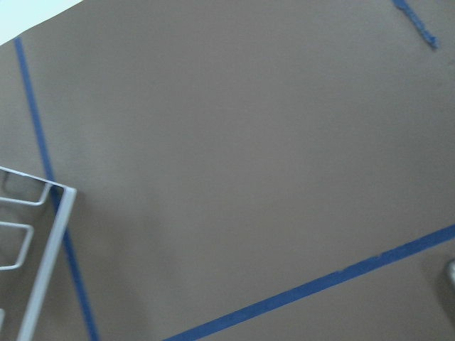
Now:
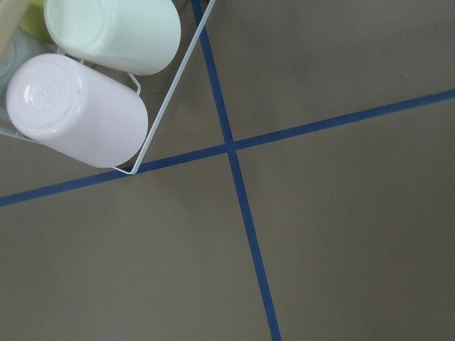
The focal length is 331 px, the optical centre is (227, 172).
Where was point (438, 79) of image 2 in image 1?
[390, 229]
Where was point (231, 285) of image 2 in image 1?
out of view
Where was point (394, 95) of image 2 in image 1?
[339, 257]
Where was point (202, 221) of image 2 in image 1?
out of view
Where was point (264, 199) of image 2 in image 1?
out of view
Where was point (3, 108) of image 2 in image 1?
out of view
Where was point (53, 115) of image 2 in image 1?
out of view
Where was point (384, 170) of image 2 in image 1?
out of view
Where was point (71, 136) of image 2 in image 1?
out of view
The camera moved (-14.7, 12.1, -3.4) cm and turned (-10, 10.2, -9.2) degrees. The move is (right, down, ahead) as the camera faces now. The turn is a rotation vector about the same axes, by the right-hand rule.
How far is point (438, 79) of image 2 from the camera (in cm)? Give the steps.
Match in image 1: (390, 229)
Lens distortion: small
With the camera's turn undone = (390, 229) rotated by (10, -10.2, 9.2) degrees = (314, 188)
Disparity in x = 314 - 438 = -124 px
Pixels from centre = 314 - 227 = 87 px
Depth = (focal length × move right - pixels from centre × move ahead) / disparity = (331 × (-14.7) - 87 × (-3.4)) / (-124) = (-4865.7 - (-295.8)) / (-124) = -4569.9 / (-124) = 36.9 cm
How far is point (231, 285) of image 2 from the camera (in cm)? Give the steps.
Match in image 1: out of view, so can't triangulate
Estimated depth ≈ 36.3 cm
